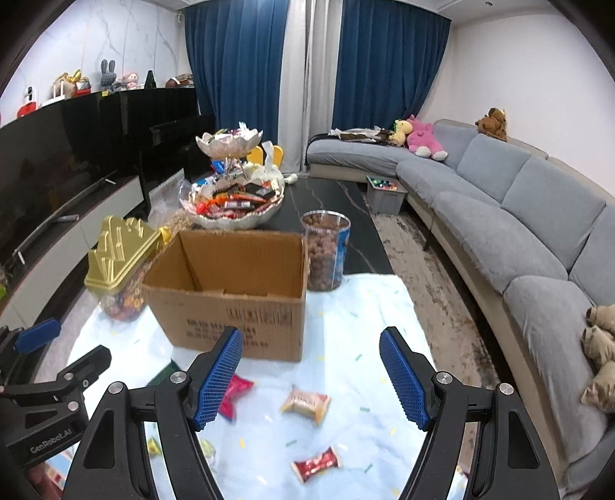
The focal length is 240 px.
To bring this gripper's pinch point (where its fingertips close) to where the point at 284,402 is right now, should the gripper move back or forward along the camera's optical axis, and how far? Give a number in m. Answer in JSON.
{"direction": "forward", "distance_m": 0.172}

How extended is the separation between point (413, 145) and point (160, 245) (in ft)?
7.552

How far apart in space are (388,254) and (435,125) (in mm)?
1967

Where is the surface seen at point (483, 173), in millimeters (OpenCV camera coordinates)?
(1303, -688, 1342)

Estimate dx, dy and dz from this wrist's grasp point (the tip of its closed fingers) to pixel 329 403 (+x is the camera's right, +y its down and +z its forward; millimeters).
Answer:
(26, 165, 173)

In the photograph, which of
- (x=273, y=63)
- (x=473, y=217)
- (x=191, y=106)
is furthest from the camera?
(x=191, y=106)

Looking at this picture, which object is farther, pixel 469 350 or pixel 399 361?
pixel 469 350

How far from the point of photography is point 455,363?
0.754 m

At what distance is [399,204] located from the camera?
1.664 meters

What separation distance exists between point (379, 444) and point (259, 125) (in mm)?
2697

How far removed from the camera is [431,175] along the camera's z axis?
1.329 meters

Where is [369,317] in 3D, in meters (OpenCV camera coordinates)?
(0.111, 0.100, 0.436)

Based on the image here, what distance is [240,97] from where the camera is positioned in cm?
197.9

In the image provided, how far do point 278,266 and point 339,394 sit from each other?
237mm

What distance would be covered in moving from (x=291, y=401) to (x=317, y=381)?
0.063 metres

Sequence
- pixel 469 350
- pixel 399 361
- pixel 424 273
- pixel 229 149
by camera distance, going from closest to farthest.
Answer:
pixel 399 361 → pixel 229 149 → pixel 469 350 → pixel 424 273

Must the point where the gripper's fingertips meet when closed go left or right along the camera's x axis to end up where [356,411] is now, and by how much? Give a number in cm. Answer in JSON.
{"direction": "right", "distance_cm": 6.4}

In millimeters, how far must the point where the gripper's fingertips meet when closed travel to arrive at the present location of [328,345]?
278

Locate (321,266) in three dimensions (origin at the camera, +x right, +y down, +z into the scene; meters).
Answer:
(0.019, 0.004, 0.455)

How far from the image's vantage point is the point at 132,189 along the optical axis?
1270 millimetres

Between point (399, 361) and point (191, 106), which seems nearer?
point (399, 361)

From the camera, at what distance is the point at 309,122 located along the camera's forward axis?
2252mm

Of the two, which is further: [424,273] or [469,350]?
[424,273]

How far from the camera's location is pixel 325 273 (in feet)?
1.520

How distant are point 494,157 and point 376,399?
1.880 m

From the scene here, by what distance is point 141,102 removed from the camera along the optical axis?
3.918ft

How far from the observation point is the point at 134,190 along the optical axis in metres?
1.305
